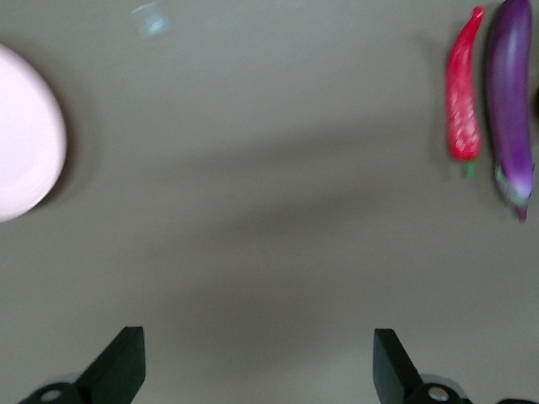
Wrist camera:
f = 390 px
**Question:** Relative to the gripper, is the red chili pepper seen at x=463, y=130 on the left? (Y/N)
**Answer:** N

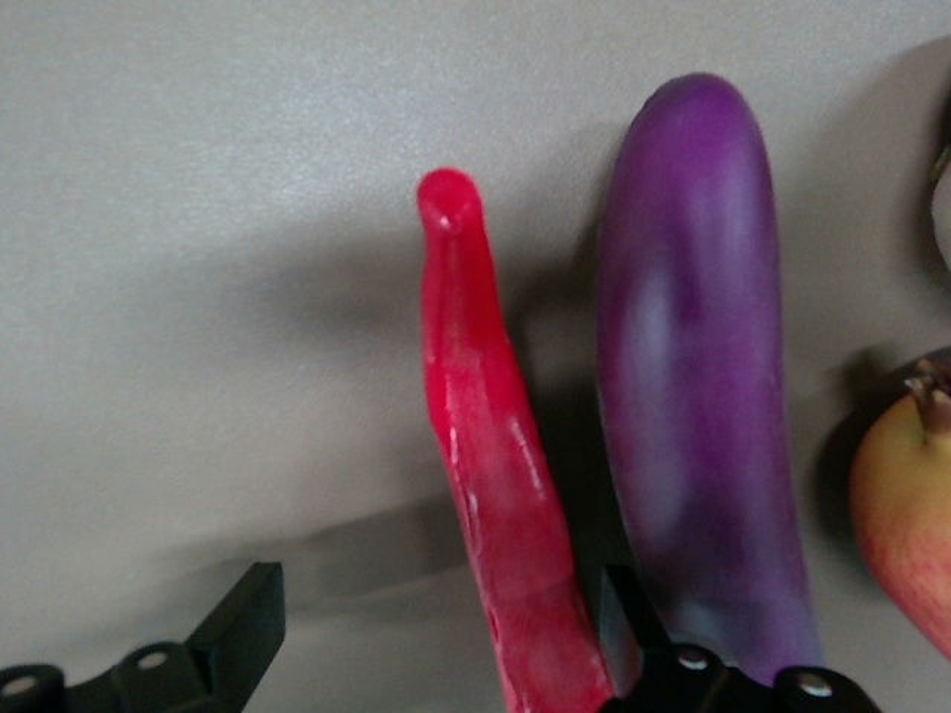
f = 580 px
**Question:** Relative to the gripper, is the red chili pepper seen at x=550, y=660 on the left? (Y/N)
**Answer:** N

